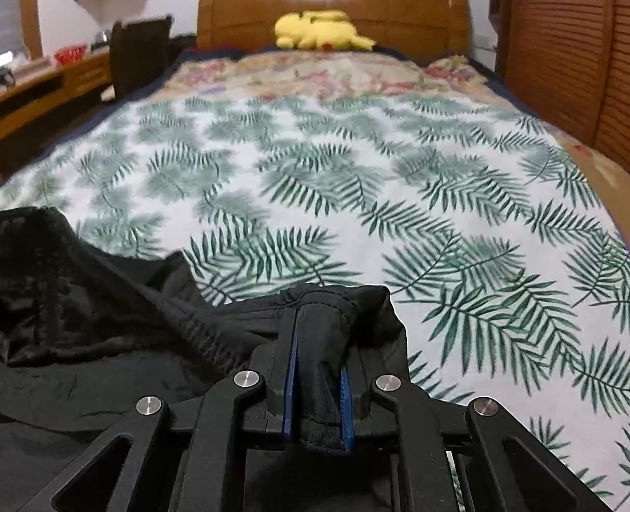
(1) Find the real distance, not the image one, between point (355, 384) and point (574, 106). Measure in millimeters. Leave out the unit.
Solution: 1015
(2) Find the distance between point (243, 20) and the camera. Measure in millimeters. Leave out the unit.
Solution: 1319
(3) Guess how far point (315, 2) is from the lens. Measure in millimeters. Leave out the unit.
Solution: 1236
(4) How long would a straight line from point (98, 88) to point (315, 2) be, in millimeters? Leave out the unit.
Solution: 1230
(5) camera to point (574, 106) distance pls
Measure in millimeters. Leave out the unit.
Solution: 614
(6) Based on this photo, what's the distance between point (56, 345) and point (243, 20), in millimeters? Leave out the unit.
Solution: 1742
